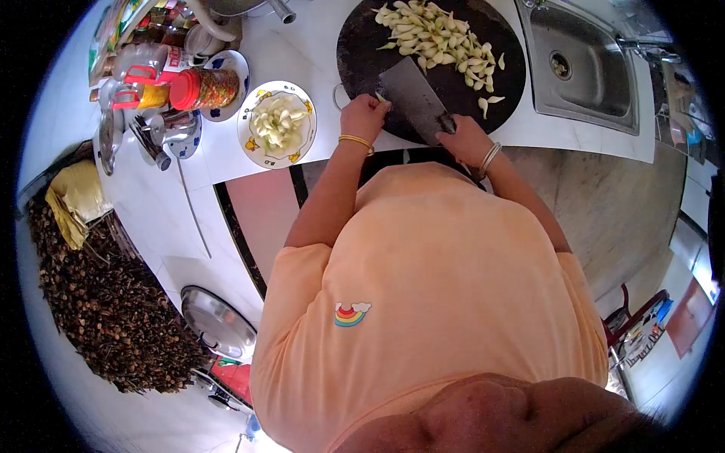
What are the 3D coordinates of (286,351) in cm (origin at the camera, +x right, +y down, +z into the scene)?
(-7.7, 11.2, 17.9)

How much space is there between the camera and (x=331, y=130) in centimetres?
49.0

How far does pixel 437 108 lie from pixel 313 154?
0.974ft

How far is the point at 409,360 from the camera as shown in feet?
0.51

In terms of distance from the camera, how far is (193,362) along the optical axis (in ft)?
5.88

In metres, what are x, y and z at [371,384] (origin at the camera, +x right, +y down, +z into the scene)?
(0.000, 0.119, 0.148)

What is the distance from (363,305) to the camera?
191 mm

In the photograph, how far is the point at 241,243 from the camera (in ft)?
2.30

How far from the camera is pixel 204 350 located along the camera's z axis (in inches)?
69.39

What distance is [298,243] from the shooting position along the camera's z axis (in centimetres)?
35.0

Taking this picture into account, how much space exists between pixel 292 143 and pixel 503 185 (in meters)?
0.44

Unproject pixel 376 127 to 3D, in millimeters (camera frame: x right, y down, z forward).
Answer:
(9, -169, 362)

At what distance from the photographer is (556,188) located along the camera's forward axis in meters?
1.20

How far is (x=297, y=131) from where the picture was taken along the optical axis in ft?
1.52
